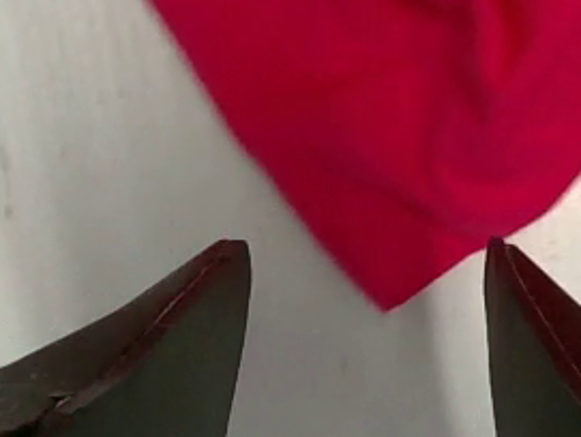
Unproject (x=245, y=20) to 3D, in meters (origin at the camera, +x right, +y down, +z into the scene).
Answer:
(-0.011, -0.048, 0.204)

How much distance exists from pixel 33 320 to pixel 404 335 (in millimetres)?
95

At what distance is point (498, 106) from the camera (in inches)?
7.20

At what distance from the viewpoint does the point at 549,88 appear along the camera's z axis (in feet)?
0.59

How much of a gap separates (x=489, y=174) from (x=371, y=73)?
0.04m

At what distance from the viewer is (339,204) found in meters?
0.21

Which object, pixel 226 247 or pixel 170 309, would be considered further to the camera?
pixel 226 247

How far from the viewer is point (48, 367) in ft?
0.31

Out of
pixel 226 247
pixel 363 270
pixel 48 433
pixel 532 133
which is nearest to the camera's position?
pixel 48 433

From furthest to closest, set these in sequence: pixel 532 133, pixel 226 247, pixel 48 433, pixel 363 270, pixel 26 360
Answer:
pixel 363 270 > pixel 532 133 > pixel 226 247 > pixel 26 360 > pixel 48 433

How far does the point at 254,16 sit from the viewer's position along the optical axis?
204mm

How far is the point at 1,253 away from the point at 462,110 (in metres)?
0.12

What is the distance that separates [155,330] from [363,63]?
11.5 centimetres

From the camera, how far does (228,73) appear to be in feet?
0.68

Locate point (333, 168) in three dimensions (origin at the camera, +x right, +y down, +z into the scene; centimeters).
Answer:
(1.1, -1.2, 20.6)

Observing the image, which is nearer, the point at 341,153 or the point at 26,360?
the point at 26,360

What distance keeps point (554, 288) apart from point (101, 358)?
6.1 centimetres

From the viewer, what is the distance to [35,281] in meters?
0.23

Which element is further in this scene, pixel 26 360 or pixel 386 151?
pixel 386 151

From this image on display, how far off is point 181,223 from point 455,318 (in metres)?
0.07

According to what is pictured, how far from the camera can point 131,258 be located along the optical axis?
8.68 inches

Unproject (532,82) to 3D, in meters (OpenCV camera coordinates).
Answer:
(0.053, -0.030, 0.178)

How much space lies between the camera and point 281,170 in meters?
0.21
